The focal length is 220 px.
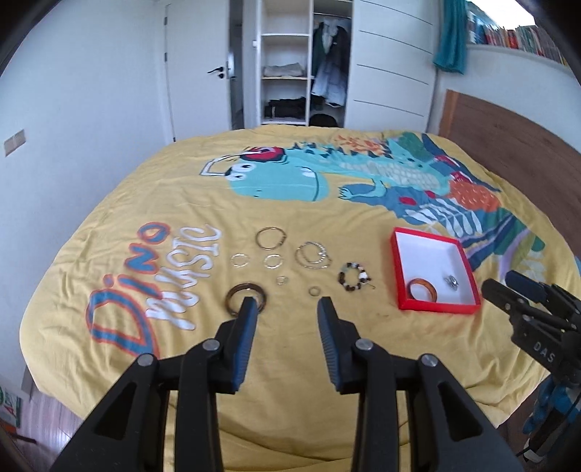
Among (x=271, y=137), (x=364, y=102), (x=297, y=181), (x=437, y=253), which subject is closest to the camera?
(x=437, y=253)

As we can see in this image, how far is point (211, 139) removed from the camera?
1.113 metres

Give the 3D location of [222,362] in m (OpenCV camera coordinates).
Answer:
(-0.024, 0.044, 0.073)

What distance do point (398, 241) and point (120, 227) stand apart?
77.4cm

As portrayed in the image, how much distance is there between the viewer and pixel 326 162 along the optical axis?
2.742ft

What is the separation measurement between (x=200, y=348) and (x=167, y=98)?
8.440 feet

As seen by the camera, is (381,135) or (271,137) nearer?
(271,137)

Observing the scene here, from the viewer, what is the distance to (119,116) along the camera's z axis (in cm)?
122.7

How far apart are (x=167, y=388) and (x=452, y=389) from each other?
0.339 ft

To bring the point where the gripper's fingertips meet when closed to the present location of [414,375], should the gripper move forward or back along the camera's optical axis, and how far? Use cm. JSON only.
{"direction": "back", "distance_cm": 6.8}

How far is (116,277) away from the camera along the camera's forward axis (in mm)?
389

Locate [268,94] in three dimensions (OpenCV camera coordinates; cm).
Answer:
(-17.3, -135.2, 166.6)

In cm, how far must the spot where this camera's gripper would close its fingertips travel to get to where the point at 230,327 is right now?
4.6

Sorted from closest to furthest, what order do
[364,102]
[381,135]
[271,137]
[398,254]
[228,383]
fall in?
[228,383], [398,254], [271,137], [381,135], [364,102]

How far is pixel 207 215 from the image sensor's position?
56.4cm

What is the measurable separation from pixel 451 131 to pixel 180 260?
5.748 feet

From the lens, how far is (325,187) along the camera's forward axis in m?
0.689

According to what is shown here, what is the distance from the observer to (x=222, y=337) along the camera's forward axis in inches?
3.37

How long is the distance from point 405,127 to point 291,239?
1.625m

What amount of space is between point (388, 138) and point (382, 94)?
54.7 cm

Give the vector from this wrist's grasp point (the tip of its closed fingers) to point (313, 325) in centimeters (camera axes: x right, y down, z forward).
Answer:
(4.4, 9.9, 22.4)

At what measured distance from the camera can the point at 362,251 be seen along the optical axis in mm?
486

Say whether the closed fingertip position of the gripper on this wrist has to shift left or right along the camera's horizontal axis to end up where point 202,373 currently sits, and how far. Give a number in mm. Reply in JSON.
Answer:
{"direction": "left", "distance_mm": 29}

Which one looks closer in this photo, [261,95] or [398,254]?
[398,254]

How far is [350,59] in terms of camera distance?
1124 mm

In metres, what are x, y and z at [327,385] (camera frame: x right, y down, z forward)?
(0.058, 0.203, 0.275)

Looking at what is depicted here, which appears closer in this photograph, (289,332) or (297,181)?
(289,332)
